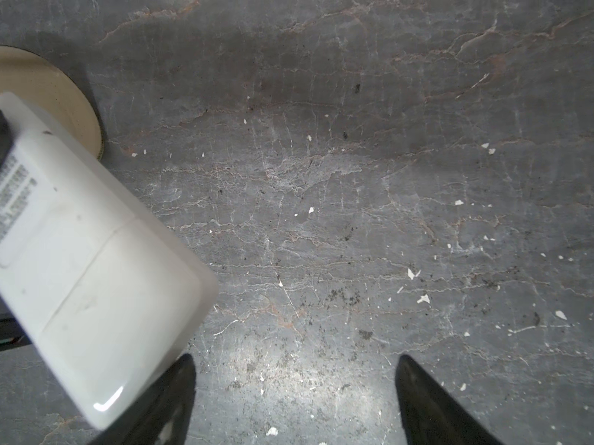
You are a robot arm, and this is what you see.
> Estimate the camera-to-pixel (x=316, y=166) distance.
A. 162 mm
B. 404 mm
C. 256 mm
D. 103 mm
C
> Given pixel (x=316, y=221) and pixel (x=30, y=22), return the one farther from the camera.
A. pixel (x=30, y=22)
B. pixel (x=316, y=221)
A
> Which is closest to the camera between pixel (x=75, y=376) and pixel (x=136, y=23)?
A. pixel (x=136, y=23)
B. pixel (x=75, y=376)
B
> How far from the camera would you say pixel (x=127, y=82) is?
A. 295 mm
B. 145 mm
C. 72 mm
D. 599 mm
A
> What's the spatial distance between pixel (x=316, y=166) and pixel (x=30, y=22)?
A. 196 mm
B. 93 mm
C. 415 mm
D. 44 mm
C
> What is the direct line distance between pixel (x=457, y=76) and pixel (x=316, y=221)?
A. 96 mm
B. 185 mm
B
